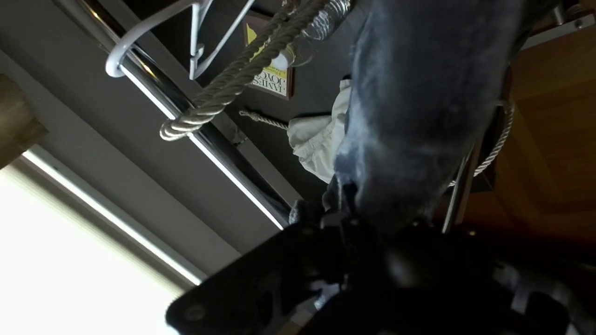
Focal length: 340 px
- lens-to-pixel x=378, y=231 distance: 13 cm
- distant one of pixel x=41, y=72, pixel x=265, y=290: Pixel x=41, y=72
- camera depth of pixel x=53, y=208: 89 cm
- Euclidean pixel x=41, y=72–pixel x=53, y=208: 37 cm
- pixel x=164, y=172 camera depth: 109 cm
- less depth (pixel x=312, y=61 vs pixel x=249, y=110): Pixel x=312, y=61
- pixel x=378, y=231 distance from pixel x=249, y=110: 81 cm
